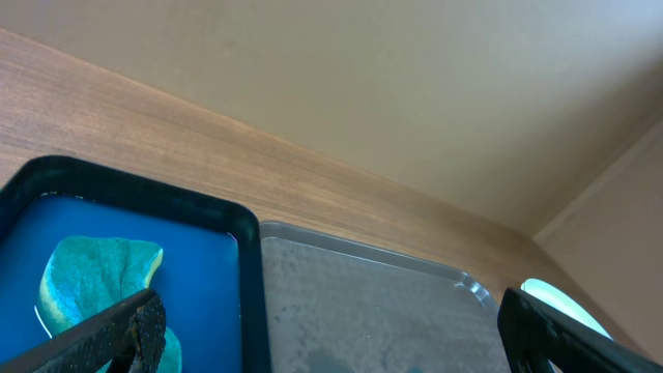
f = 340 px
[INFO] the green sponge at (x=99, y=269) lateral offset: 152 millimetres to the left
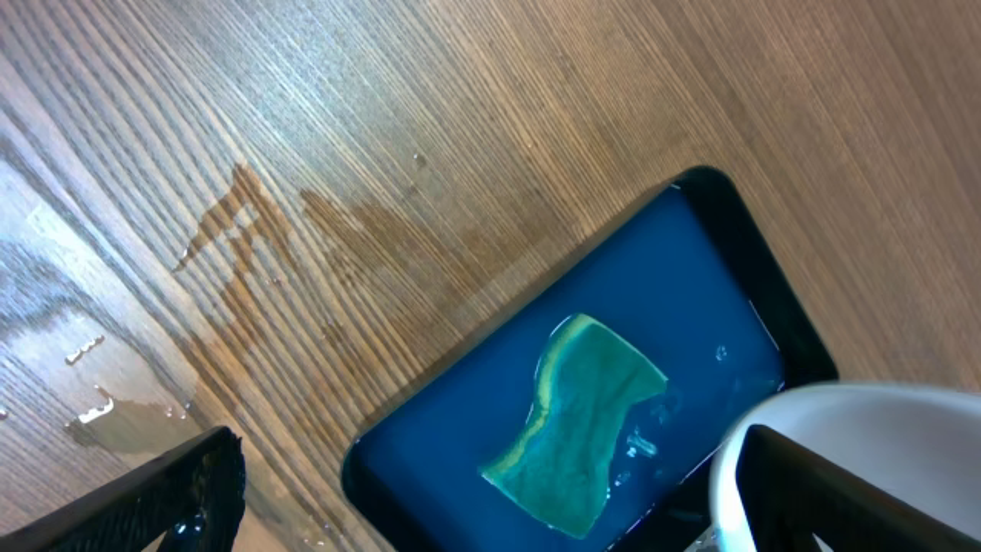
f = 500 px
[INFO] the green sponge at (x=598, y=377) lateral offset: 61 millimetres to the right
